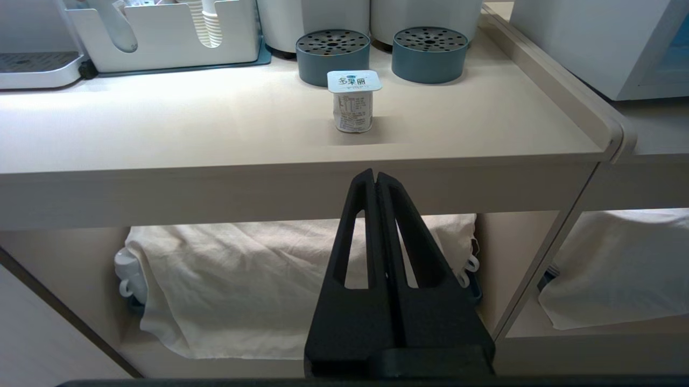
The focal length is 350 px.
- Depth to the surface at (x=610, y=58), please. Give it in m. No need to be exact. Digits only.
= 0.47
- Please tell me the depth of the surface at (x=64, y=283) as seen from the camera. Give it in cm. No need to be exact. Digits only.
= 62
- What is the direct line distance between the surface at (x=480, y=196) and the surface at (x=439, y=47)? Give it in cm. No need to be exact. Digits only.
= 25
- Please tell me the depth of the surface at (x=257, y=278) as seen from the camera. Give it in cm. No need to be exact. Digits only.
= 74
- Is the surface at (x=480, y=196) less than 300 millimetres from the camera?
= no
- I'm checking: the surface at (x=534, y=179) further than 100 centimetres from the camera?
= no
